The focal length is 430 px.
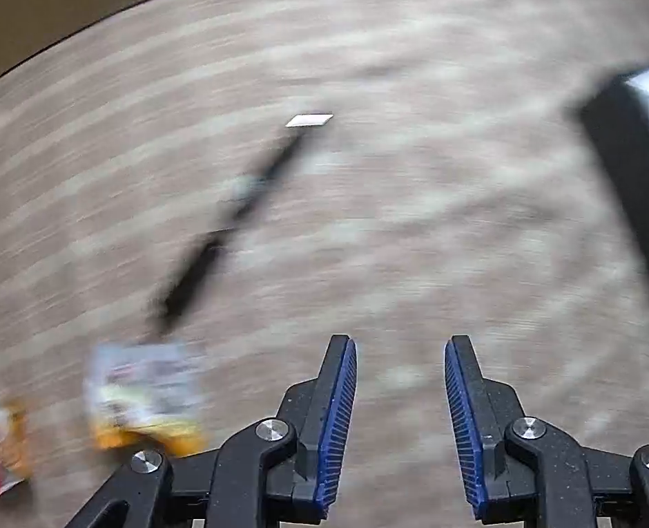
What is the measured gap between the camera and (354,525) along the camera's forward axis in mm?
193

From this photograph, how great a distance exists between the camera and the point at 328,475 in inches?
3.04

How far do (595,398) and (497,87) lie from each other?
8.00 inches

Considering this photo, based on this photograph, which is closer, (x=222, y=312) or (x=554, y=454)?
(x=554, y=454)

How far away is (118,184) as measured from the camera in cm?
22.4

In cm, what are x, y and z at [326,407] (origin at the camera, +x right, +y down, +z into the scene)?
(0.0, 3.1, 9.0)

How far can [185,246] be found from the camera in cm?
21.8

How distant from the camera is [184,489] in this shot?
0.072 m

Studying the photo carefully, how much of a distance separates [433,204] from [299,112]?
0.092 meters

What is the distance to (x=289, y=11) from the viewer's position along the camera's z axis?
0.245 metres

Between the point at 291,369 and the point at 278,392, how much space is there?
0.014m

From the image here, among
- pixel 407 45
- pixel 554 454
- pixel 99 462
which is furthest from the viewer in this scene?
pixel 407 45

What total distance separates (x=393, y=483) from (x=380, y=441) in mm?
25

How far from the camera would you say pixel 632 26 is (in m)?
0.253

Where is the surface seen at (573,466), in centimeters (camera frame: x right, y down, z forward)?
(4.2, 3.8, 6.0)

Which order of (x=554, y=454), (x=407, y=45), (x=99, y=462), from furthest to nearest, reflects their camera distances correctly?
(x=407, y=45) > (x=99, y=462) > (x=554, y=454)

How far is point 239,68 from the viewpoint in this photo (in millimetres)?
237

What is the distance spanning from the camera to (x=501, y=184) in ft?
0.737

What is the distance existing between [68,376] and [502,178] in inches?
10.86

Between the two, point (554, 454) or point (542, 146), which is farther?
point (542, 146)

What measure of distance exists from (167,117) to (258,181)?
73 mm

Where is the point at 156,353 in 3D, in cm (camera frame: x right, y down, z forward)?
(-9.0, 4.7, 20.9)
